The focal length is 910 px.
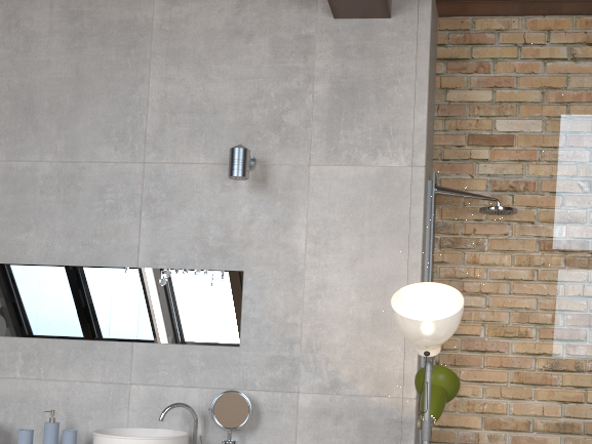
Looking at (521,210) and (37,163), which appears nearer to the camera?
(521,210)

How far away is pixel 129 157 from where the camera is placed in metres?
4.79

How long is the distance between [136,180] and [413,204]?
163cm

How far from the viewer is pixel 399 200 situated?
4.45m

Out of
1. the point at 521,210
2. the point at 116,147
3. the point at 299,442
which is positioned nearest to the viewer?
the point at 521,210

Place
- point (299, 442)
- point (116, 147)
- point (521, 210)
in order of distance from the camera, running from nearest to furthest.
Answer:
point (521, 210) → point (299, 442) → point (116, 147)

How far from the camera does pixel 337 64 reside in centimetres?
462

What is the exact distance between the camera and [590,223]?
3.62 meters

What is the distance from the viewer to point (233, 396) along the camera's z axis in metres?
4.38

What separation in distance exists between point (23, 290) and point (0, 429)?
0.72m

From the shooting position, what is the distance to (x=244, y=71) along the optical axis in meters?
4.72

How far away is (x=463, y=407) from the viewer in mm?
3621

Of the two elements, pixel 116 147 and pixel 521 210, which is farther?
pixel 116 147

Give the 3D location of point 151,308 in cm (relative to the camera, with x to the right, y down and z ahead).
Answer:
(-73, 44, 464)

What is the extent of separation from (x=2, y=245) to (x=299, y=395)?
5.77 feet

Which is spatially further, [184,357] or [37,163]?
[37,163]

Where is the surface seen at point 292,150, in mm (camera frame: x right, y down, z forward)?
(-13, -357, 4603)

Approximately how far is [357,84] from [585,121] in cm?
128

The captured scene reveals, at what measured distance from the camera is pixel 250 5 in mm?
4764

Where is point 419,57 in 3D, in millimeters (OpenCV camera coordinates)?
(522, -693, 3875)

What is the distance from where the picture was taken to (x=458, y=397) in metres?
3.63

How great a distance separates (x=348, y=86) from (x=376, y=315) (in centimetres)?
115

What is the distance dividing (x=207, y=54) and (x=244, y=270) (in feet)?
3.71
